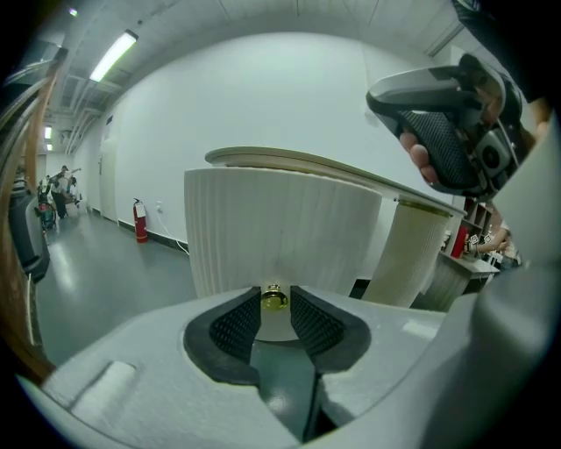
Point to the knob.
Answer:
(273, 297)

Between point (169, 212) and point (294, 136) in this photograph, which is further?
point (169, 212)

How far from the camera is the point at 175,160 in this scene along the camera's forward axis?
3.084 ft

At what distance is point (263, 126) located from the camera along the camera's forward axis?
2.587 ft

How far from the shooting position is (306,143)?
781 mm

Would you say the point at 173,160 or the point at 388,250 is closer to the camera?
the point at 388,250

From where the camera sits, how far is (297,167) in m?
0.278

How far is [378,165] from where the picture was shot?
2.435 feet

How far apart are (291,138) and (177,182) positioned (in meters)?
1.035

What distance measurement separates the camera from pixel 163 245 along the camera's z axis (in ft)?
3.969

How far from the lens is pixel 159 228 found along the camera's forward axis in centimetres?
115.9

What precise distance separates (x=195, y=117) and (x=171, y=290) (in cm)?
141.3

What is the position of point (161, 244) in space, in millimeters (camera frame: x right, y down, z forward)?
(-1368, 246, 1224)

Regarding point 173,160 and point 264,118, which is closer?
point 264,118

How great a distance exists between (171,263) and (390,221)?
1.906m

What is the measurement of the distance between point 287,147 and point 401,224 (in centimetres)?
81.0

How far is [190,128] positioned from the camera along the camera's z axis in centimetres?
85.2

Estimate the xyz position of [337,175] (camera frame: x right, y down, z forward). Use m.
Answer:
(0.140, -0.114, 0.295)
